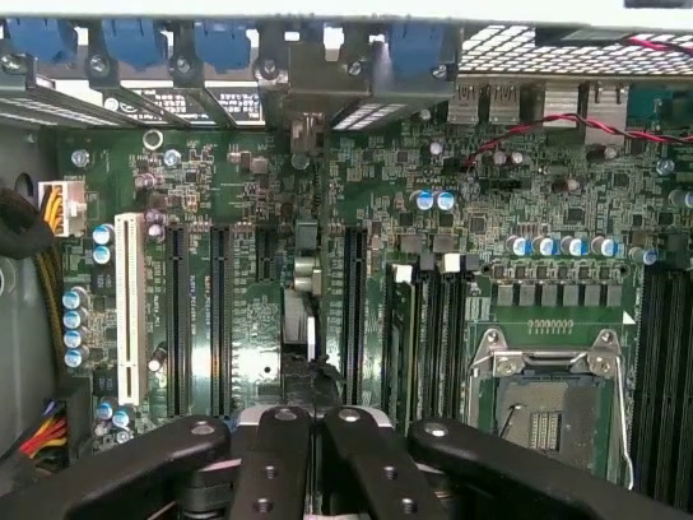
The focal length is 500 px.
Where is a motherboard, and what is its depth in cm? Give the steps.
Pixel: (461, 278)
Edge pixels: (63, 262), (642, 299)
Size in pixels = √((642 − 63)² + (299 − 262)²) = 580 px
Actual size ≈ 27.4 cm
Depth = focal length × actual size ÷ size in pixels = 500 × 27.4 ÷ 580 = 23.6 cm
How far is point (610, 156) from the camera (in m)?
0.22
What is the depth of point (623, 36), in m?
0.09
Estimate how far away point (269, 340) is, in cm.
23.6
